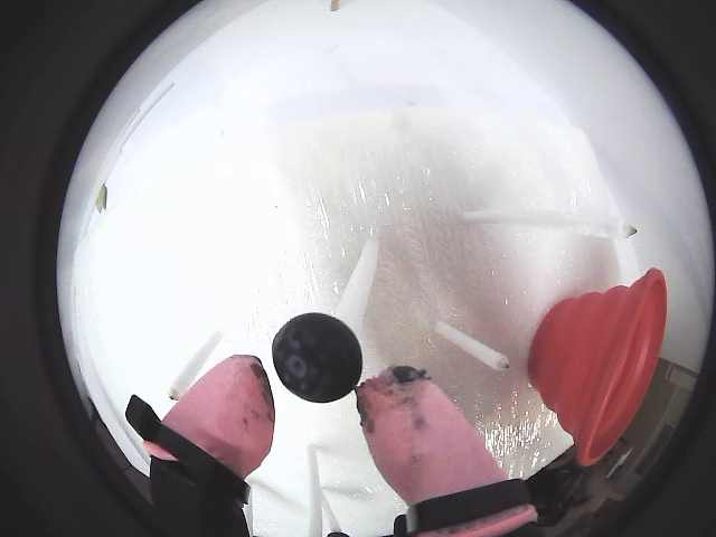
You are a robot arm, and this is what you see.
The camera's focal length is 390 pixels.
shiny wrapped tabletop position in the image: [280, 201]
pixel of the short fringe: no short fringe in this image
